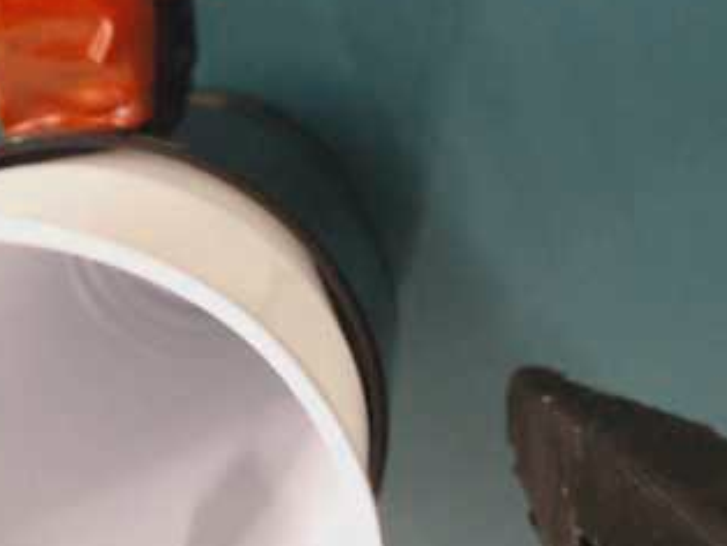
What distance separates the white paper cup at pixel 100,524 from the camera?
207 mm.
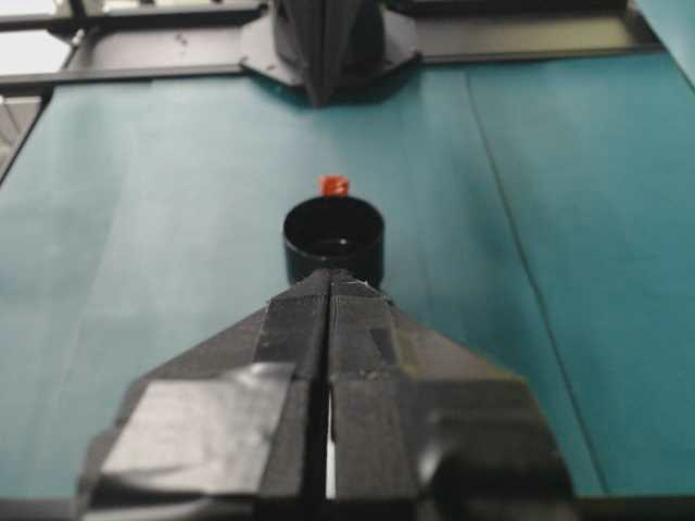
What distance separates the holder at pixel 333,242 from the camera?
525 mm.
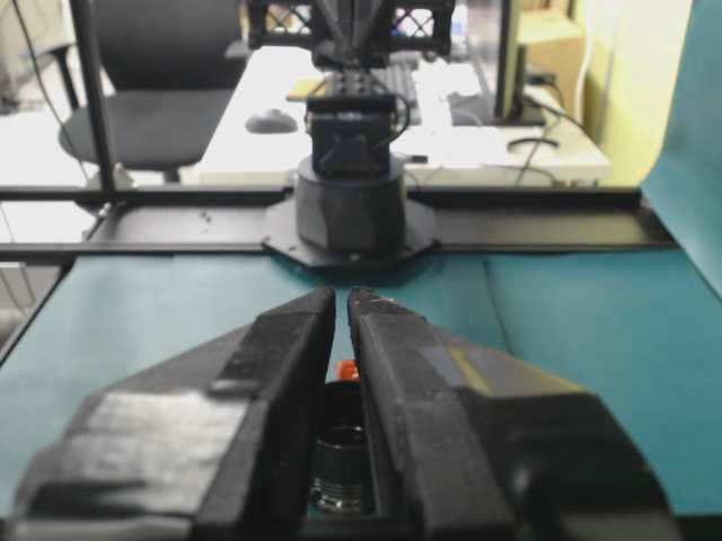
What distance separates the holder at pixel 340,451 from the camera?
448 mm.
